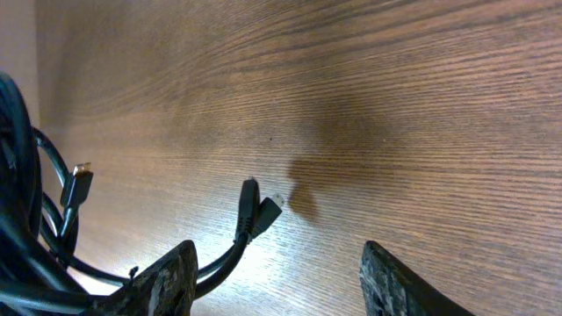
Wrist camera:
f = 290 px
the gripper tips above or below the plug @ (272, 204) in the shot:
Below
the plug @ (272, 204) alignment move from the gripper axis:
Left: 5 millimetres, down: 45 millimetres
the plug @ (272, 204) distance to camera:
203 millimetres
